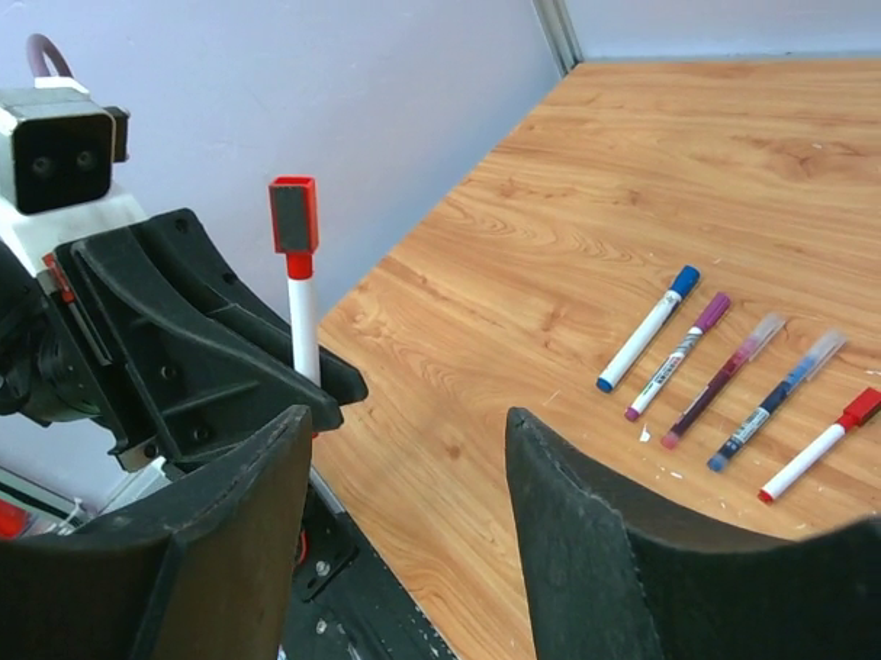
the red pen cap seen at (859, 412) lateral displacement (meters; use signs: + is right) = +0.305
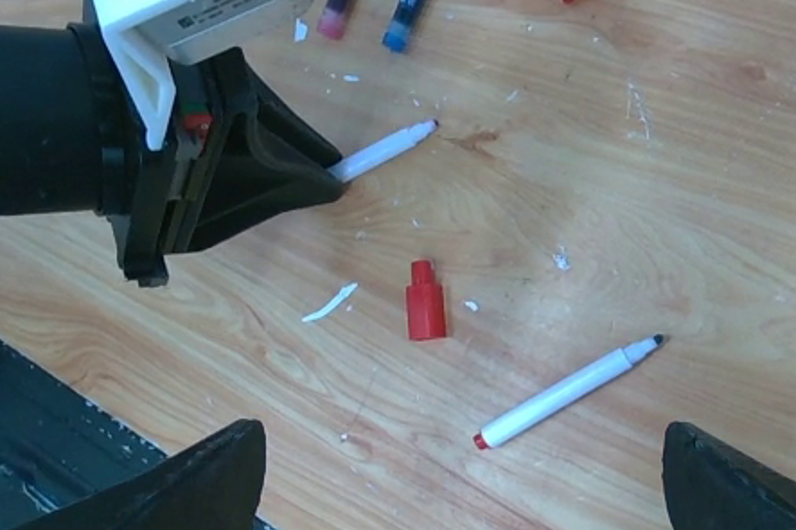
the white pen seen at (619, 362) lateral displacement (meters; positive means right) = +0.064
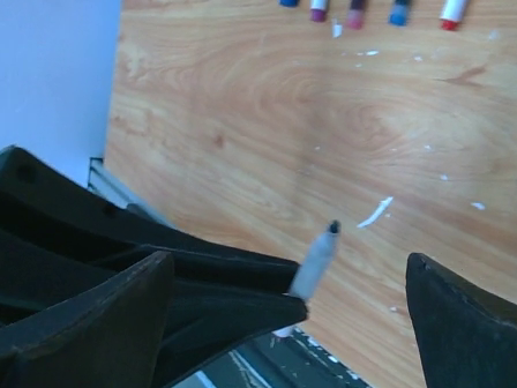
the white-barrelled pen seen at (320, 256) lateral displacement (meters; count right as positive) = +0.016
